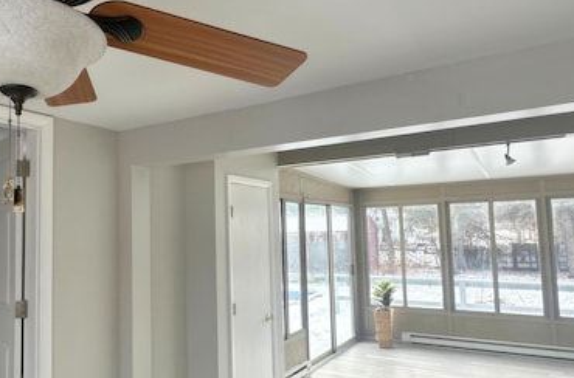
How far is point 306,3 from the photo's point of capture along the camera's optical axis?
1405mm

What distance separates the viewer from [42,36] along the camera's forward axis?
660 mm

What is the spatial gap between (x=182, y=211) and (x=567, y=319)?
5428 millimetres

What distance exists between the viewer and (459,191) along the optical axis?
6.87 meters

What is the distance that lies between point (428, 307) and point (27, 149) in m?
6.11

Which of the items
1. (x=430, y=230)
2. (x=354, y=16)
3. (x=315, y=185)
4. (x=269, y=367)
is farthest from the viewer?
(x=430, y=230)

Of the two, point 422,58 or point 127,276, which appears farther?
point 127,276

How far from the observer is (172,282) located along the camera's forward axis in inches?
122

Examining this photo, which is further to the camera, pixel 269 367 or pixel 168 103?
pixel 269 367

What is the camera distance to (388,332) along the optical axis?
6550mm

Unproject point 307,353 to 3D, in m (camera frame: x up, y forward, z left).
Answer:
(-1.91, 5.18, -0.21)

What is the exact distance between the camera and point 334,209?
6.46 m

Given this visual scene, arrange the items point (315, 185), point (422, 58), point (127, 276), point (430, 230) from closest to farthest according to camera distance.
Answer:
point (422, 58)
point (127, 276)
point (315, 185)
point (430, 230)

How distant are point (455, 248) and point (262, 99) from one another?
5.43 meters

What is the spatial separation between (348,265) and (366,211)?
100cm

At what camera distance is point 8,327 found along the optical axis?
2.36m

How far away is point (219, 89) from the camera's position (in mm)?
2075

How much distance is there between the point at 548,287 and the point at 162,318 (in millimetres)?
5404

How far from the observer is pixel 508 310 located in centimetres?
653

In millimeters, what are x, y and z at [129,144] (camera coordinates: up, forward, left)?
(287, 2773, 1029)

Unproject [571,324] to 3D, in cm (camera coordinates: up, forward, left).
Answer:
(-172, 617, -352)

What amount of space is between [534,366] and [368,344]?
2.00 meters

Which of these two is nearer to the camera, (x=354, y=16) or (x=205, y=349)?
(x=354, y=16)
